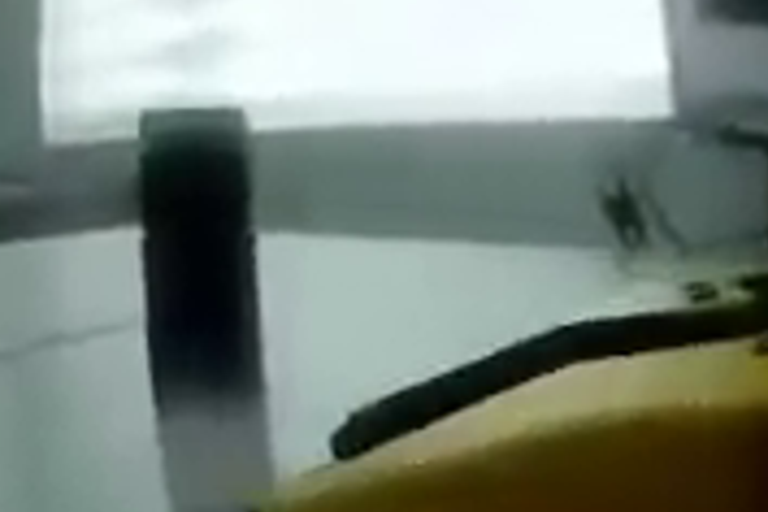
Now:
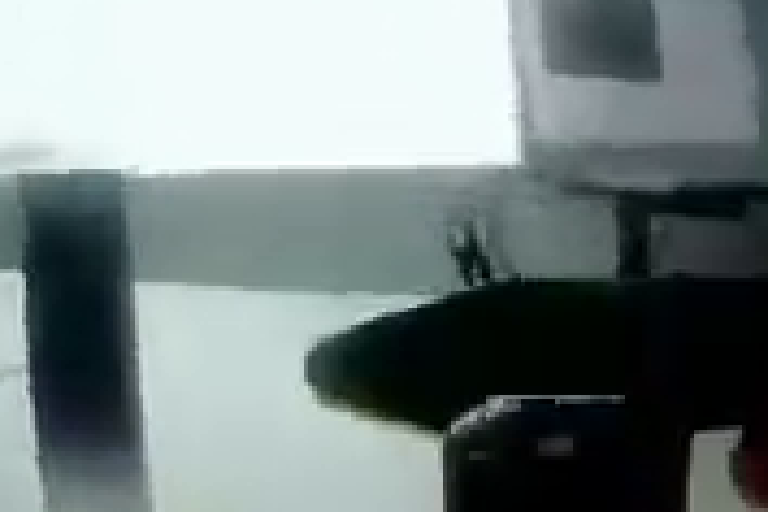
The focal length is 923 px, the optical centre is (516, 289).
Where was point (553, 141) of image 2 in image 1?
[703, 91]
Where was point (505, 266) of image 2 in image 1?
[658, 218]
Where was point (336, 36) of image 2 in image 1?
out of view
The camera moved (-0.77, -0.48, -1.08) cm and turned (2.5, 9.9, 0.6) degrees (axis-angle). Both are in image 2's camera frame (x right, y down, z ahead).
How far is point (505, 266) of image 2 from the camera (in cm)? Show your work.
Same point in image 1: (658, 218)
Lens distortion: small
Corrected for the turn = (658, 218) rotated by (-2.5, -9.9, -0.6) degrees = (497, 258)
Disparity in x = 497 - 505 = -8 px, too small to triangulate
Depth ≈ 94.1 cm
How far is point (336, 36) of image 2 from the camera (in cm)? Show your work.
Same point in image 1: out of view, so can't triangulate
Depth ≈ 141.2 cm
